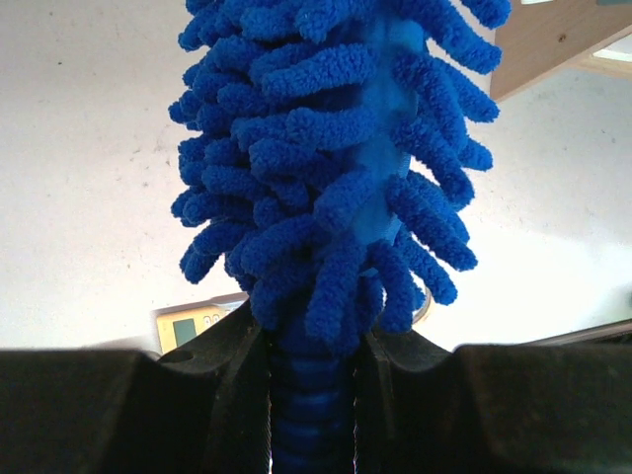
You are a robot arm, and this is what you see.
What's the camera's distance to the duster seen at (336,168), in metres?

approx. 0.088 metres

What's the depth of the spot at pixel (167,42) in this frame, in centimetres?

approx. 43.8 centimetres

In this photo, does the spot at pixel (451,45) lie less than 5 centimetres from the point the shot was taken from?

no

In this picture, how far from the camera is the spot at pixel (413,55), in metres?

approx. 0.086 metres

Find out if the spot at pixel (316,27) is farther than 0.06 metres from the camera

yes

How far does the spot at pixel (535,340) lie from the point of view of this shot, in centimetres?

approx. 51.7 centimetres

